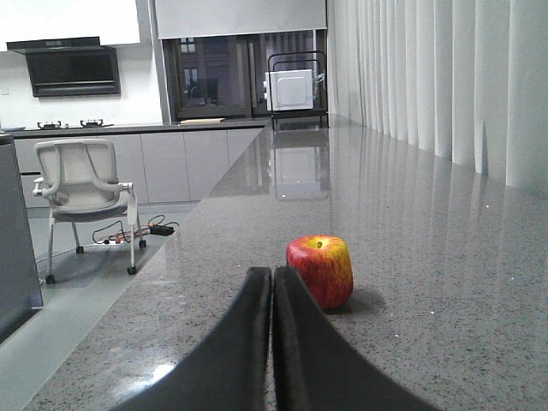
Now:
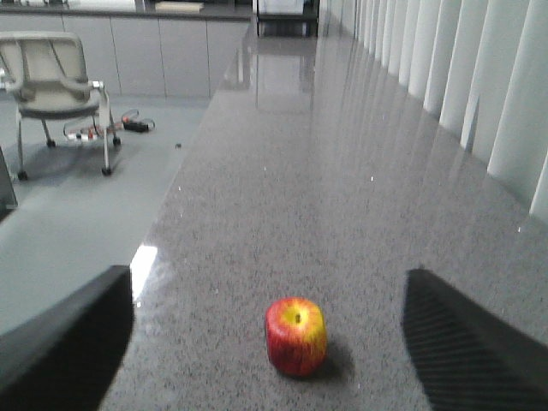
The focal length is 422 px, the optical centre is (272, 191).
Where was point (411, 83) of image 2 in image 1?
[420, 140]
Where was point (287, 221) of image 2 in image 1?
[307, 222]
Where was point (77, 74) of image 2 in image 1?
[108, 176]
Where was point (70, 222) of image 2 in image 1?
[93, 316]
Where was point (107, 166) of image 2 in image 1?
[132, 265]
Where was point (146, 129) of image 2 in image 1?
[171, 231]
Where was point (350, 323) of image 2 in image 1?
[378, 277]
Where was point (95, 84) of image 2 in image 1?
[125, 184]
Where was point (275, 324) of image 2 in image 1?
[296, 248]
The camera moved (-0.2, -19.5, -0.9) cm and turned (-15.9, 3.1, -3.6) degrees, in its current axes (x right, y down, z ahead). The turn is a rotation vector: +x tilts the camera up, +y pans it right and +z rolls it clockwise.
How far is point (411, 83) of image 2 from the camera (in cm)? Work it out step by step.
In image 1: (420, 140)
Lens distortion: small
With the camera's turn undone = (420, 140) rotated by (15.9, -3.1, 3.6) degrees = (411, 26)
Parallax in y = 26 − 83 = -57 px
Pixels from centre = 26 − 191 = -165 px
Depth = (focal length × move down − pixels from centre × move ahead) ÷ parallax = (422 × (-19.5) − (-165) × (-0.9)) ÷ (-57) = (-8229 − 148.5) ÷ (-57) = -8377.5 ÷ (-57) = 147.0 cm
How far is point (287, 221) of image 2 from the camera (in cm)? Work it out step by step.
In image 1: (307, 222)
Lens distortion: small
With the camera's turn undone = (307, 222) rotated by (15.9, -3.1, 3.6) degrees = (286, 105)
Parallax in y = 105 − 221 = -116 px
Pixels from centre = 105 − 191 = -86 px
Depth = (focal length × move down − pixels from centre × move ahead) ÷ parallax = (422 × (-19.5) − (-86) × (-0.9)) ÷ (-116) = (-8229 − 77.4) ÷ (-116) = -8306.4 ÷ (-116) = 71.6 cm
